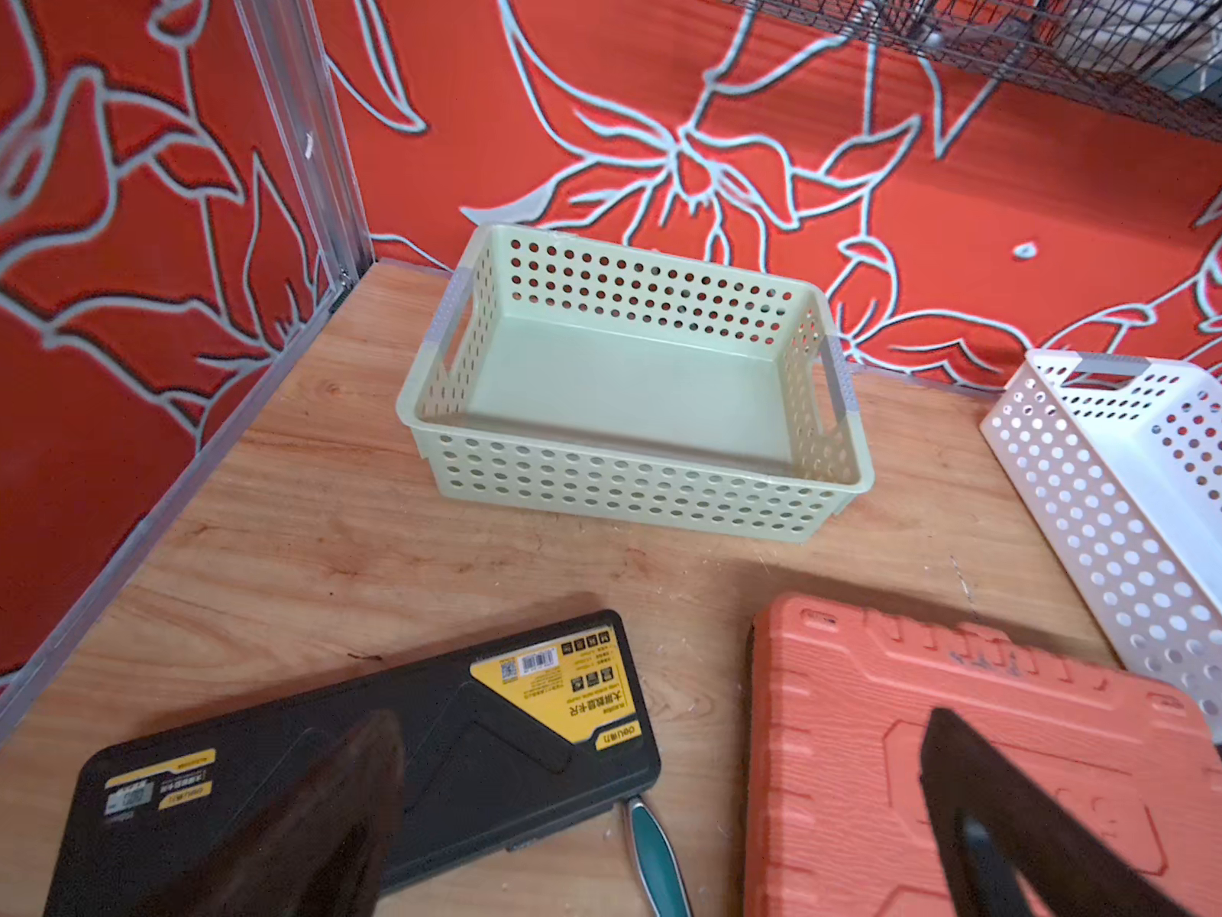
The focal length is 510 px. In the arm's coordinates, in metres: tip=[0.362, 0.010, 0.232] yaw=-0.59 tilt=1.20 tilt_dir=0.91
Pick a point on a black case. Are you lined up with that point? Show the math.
Black case: pixel (443, 765)
Going straight down, the gripper lands at: (580, 855)
Error right in the picture ≈ -0.070 m
Error up in the picture ≈ 0.030 m
Picture right, in the arm's axes = (cos(yaw), sin(yaw)) = (cos(-0.59), sin(-0.59)) = (0.831, -0.556)
Picture up, in the arm's axes = (-sin(yaw), cos(yaw)) = (0.556, 0.831)
Move = error right × picture right + error up × picture up = -0.070 × (0.831, -0.556) + 0.030 × (0.556, 0.831) = (-0.041, 0.064) m
Target = tip + move = (0.362, 0.010) + (-0.041, 0.064) = (0.321, 0.074) m
Length of the move = √((-0.041)² + 0.064²) = 0.076 m
Lined up (within 0.02 m)? 0.076 ≥ 0.02, so no
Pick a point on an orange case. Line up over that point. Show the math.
Orange case: pixel (907, 714)
Going straight down, the gripper lands at: (580, 855)
Error right in the picture ≈ 0.162 m
Error up in the picture ≈ 0.053 m
Picture right, in the arm's axes = (cos(yaw), sin(yaw)) = (cos(-0.59), sin(-0.59)) = (0.831, -0.556)
Picture up, in the arm's axes = (-sin(yaw), cos(yaw)) = (0.556, 0.831)
Move = error right × picture right + error up × picture up = 0.162 × (0.831, -0.556) + 0.053 × (0.556, 0.831) = (0.164, -0.046) m
Target = tip + move = (0.362, 0.010) + (0.164, -0.046) = (0.526, -0.036) m
Length of the move = √(0.164² + (-0.046)²) = 0.170 m
Lined up before moving (within 0.02 m)? 0.170 ≥ 0.02, so no
